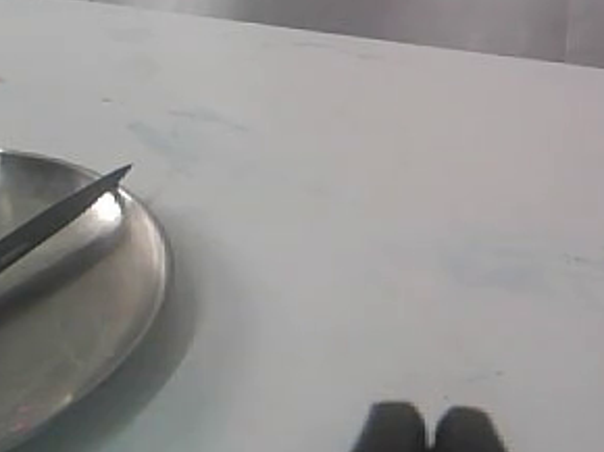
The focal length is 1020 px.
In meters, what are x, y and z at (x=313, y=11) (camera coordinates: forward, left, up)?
(0.780, -0.009, 0.163)

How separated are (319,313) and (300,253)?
0.048 meters

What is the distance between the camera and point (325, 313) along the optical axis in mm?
437

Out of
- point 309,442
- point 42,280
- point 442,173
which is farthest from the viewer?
point 442,173

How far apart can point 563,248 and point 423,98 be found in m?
0.183

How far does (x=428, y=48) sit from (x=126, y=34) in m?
0.209

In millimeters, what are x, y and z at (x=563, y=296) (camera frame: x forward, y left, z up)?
(438, -114, -31)

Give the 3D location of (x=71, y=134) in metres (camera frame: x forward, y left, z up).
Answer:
(0.594, 0.127, 0.051)

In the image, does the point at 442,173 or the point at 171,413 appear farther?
the point at 442,173

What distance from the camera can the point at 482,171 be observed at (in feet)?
1.771

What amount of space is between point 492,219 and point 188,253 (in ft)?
0.478

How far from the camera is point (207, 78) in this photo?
65.8cm

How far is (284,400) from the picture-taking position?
0.390 meters

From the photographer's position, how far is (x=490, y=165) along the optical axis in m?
0.544

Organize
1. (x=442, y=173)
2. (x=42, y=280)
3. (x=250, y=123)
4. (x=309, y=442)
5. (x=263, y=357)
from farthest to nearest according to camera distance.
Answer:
(x=250, y=123) > (x=442, y=173) > (x=42, y=280) > (x=263, y=357) > (x=309, y=442)

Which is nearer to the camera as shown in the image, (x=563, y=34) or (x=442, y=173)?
(x=442, y=173)

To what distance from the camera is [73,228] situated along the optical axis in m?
0.496

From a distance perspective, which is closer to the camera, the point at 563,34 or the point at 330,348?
the point at 330,348

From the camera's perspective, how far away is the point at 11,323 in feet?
1.438

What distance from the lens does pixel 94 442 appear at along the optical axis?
0.378m

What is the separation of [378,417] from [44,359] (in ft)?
0.441

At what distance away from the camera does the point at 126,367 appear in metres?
0.412

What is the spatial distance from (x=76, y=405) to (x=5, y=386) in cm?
4.4
